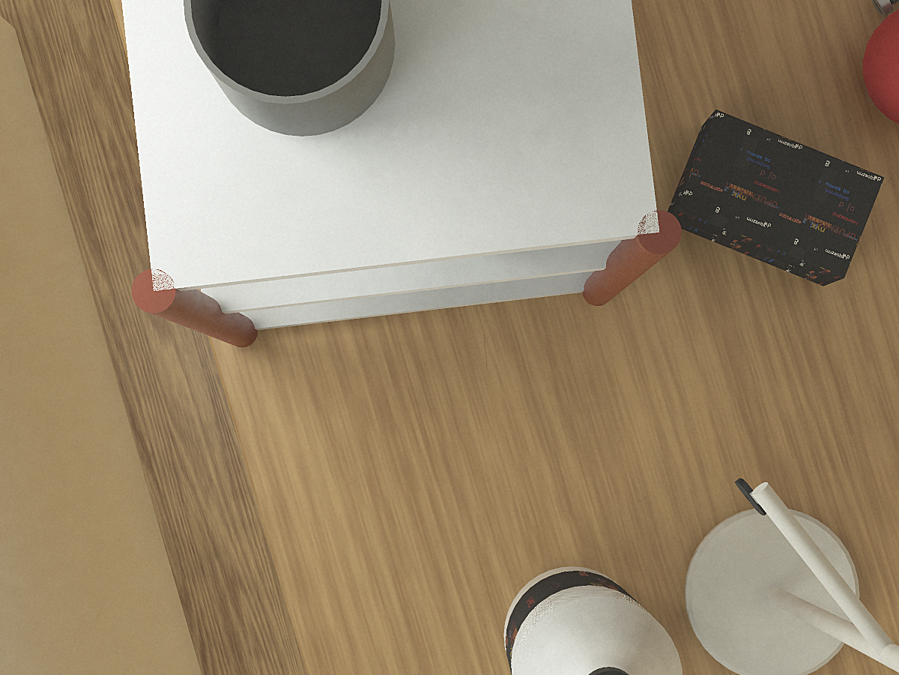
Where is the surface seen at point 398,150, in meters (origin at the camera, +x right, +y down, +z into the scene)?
(-0.023, -0.085, 0.906)

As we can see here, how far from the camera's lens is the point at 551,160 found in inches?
35.64

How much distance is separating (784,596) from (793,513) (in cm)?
8.2

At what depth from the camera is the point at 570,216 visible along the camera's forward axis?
90.4cm

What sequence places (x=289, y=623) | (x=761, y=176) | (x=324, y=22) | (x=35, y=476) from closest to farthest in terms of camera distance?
(x=324, y=22)
(x=761, y=176)
(x=35, y=476)
(x=289, y=623)

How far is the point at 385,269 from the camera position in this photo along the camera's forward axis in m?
1.086

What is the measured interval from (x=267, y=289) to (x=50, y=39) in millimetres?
1190

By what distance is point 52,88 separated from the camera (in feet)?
7.165

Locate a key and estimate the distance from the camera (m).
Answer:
[748, 495], 0.967 m

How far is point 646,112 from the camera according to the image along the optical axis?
1292mm

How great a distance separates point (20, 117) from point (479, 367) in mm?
931

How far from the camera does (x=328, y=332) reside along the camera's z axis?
1.285 meters

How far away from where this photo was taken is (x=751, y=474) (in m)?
1.281

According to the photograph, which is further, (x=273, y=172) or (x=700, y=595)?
(x=700, y=595)

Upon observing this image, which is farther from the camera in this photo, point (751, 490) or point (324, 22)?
point (751, 490)

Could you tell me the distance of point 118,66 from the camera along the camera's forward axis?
2.185m

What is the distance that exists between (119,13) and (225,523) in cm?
96.1

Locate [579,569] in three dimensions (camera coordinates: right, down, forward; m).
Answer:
(0.082, 0.146, 1.252)
